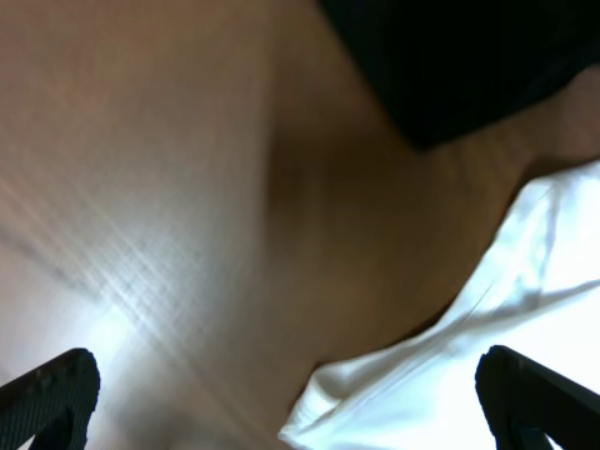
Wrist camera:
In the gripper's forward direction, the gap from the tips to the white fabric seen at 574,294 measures 114 mm.
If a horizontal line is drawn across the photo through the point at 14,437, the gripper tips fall above it.
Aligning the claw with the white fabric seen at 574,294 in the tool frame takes 159 mm to the right and 61 mm down.
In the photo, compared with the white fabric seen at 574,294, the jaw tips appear lower.
